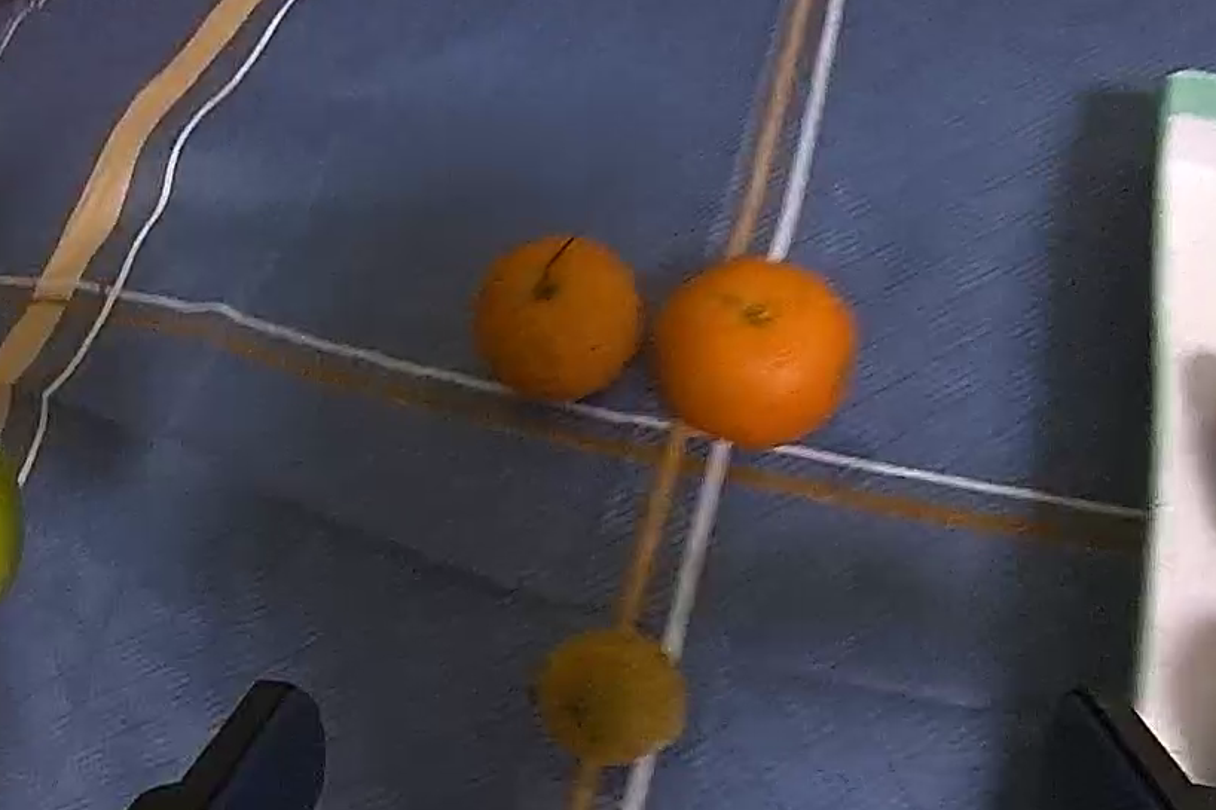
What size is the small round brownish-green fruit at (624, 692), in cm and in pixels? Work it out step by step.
Actual size ≈ 2.5 cm
Endpoints: (543, 719), (680, 674)
Size in the image = √((680 − 543)² + (719 − 674)²) = 144 px
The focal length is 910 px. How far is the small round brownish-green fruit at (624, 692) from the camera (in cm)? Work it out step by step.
Distance from the camera = focal length × actual size ÷ size in the image = 910 × 2.5 ÷ 144 = 15.8 cm
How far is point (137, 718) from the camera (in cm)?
18.0
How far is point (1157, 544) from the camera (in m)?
0.138
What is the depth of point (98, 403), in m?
0.224
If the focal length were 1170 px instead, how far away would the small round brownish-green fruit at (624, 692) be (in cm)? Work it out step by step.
Distance from the camera = focal length × actual size ÷ size in the image = 1170 × 2.5 ÷ 144 = 20.3 cm
